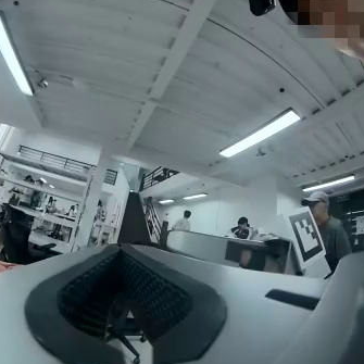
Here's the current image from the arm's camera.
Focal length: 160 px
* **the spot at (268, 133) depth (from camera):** 1.91 meters
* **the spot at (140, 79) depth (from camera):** 1.70 meters
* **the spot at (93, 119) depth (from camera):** 2.46 meters
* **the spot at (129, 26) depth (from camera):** 1.06 meters
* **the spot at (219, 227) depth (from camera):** 4.84 meters
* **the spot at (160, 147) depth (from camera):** 3.34 meters
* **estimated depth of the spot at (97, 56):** 1.31 meters
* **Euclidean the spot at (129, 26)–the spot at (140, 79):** 0.67 meters
